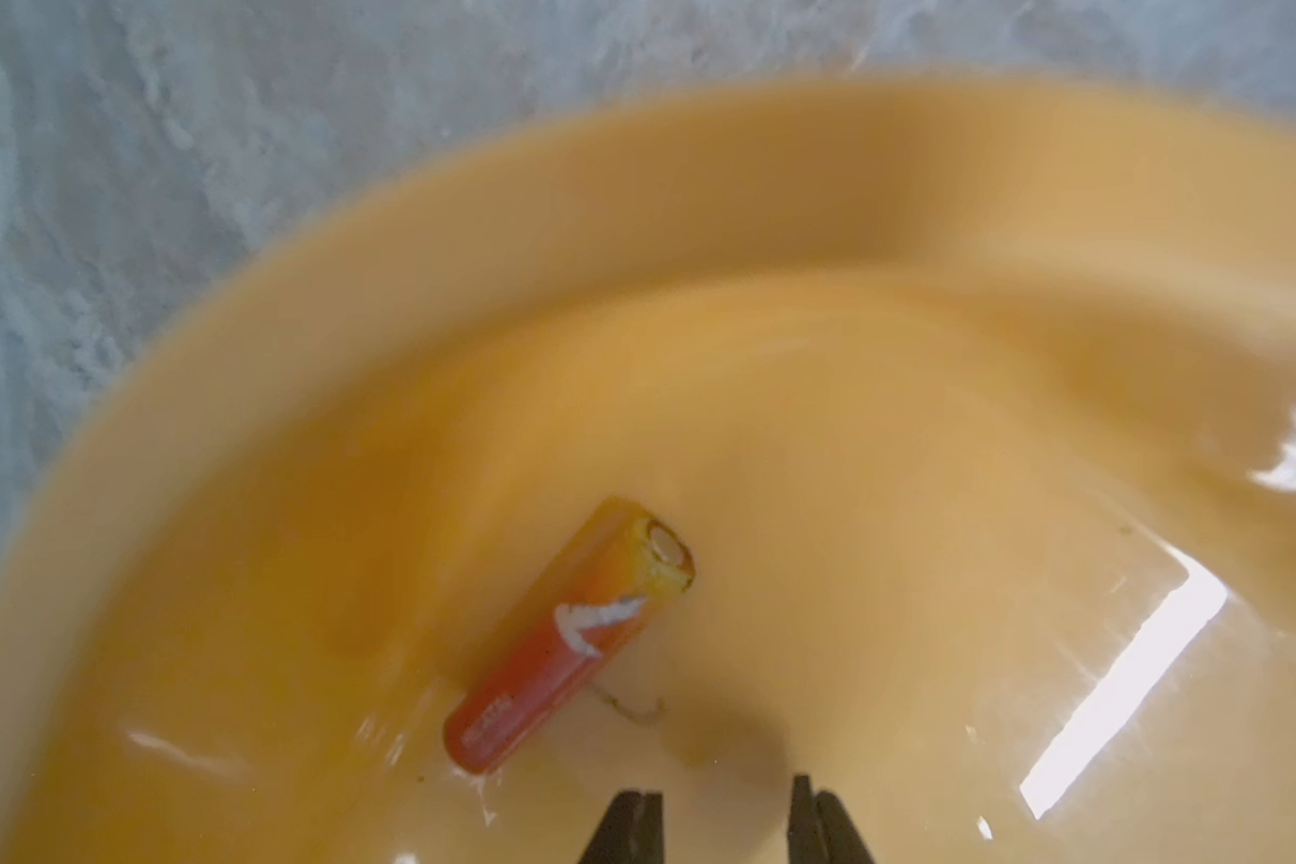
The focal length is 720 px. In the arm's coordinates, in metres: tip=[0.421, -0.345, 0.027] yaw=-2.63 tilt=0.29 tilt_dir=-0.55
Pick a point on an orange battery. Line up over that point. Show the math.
Orange battery: at (618, 572)
Spot straight below the gripper: (742, 762)
Offset right in the image ~ -0.017 m
Offset up in the image ~ 0.027 m
Image right, in the arm's axes = (cos(yaw), sin(yaw)) = (cos(-2.63), sin(-2.63)) = (-0.872, -0.490)
Image up, in the arm's axes = (-sin(yaw), cos(yaw)) = (0.490, -0.872)
Move = offset right * image right + offset up * image up = -0.017 * (-0.872, -0.490) + 0.027 * (0.490, -0.872) = (0.028, -0.015) m
New position = tip + move = (0.421, -0.345) + (0.028, -0.015) = (0.449, -0.360) m
Length of the move = sqrt(0.028**2 + (-0.015)**2) = 0.032 m
Lined up already (within 0.02 m)? 0.032 >= 0.02, so no
